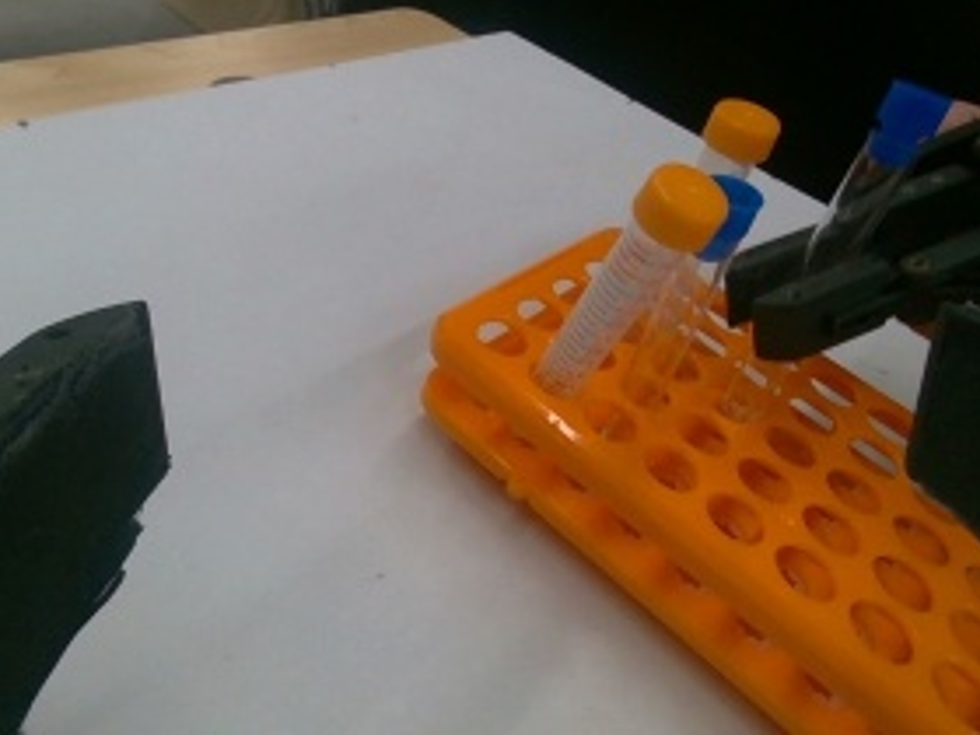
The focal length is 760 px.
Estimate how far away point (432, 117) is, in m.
0.476
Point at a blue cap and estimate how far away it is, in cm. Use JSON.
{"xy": [911, 113], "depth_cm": 20.3}
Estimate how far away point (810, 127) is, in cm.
107.4
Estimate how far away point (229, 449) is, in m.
0.250
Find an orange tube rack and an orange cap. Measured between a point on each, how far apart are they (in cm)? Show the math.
Orange tube rack: pixel (761, 526), depth ≈ 21.7 cm
Orange cap: pixel (680, 208), depth ≈ 17.8 cm
Difference across the image ≈ 9.3 cm
Depth difference = 21.7 - 17.8 = 3.9 cm
Total distance = √(difference across the image² + depth difference²) = √(9.3² + 3.9²) = 10.1 cm
